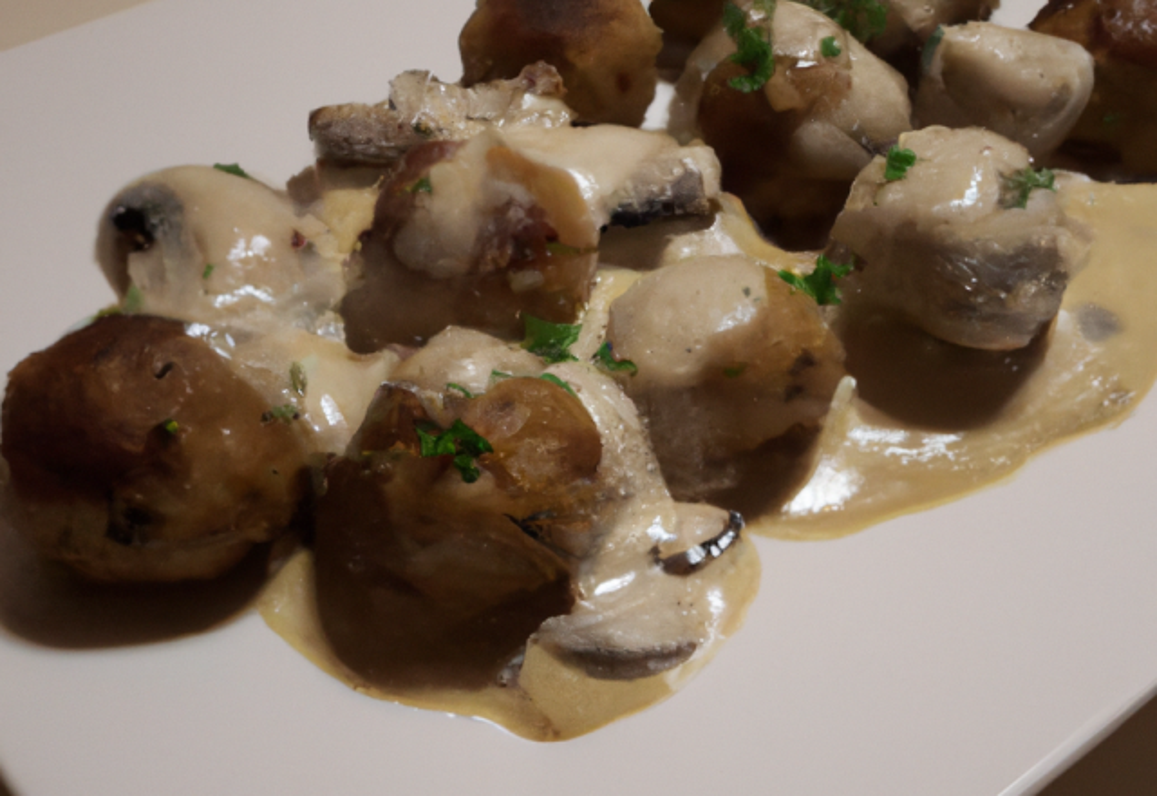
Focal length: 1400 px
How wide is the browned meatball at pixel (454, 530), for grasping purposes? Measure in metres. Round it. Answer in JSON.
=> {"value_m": 0.04}
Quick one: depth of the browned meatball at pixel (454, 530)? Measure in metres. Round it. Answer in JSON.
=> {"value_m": 0.18}
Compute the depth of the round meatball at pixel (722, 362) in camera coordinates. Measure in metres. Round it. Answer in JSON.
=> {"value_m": 0.19}
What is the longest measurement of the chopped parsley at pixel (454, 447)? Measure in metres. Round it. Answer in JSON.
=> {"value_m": 0.01}
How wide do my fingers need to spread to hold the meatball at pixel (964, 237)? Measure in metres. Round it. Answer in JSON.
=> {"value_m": 0.03}
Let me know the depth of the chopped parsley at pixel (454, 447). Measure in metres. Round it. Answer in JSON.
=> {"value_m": 0.18}
